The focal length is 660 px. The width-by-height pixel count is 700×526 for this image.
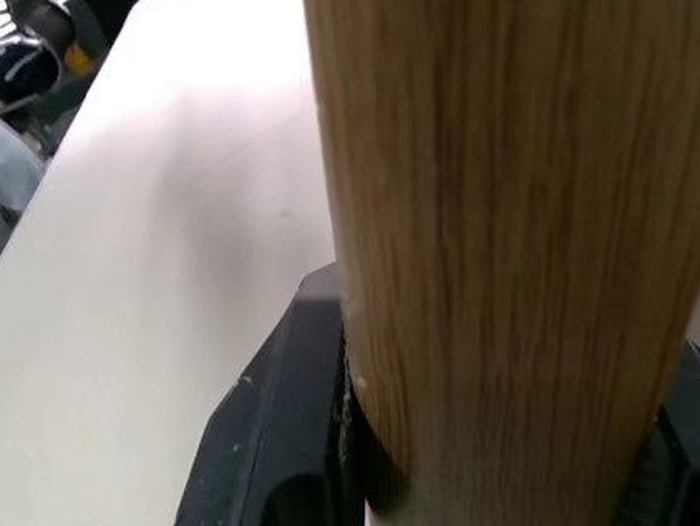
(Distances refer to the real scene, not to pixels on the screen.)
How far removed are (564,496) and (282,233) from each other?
0.542ft

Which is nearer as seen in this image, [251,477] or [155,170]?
[251,477]

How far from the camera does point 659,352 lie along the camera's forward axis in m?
0.055

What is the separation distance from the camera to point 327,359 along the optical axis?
0.219ft

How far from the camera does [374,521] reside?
7.7 centimetres

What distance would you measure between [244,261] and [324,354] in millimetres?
155

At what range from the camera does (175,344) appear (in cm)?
20.6

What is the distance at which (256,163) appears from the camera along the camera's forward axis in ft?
0.865

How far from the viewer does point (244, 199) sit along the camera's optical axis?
0.815 ft

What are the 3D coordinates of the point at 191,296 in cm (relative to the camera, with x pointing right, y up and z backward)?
(-5.2, -1.0, -22.0)

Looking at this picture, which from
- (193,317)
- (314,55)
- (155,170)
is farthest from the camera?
(155,170)

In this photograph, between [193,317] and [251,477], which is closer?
[251,477]

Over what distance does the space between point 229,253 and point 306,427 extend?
17.2 cm

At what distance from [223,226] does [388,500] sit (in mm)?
182

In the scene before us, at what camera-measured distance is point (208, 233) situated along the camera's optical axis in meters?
0.244

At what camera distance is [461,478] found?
0.064 metres

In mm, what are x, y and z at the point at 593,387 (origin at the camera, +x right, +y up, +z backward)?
(21, -11, -56)

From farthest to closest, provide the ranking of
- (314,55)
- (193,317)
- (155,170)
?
(155,170)
(193,317)
(314,55)

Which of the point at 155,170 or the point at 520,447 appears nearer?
the point at 520,447

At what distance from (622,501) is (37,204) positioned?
0.344 meters

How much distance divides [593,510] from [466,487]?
0.014 meters

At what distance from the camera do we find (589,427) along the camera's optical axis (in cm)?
5.9

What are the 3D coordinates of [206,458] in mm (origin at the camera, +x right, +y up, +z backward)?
(-13, -17, -61)
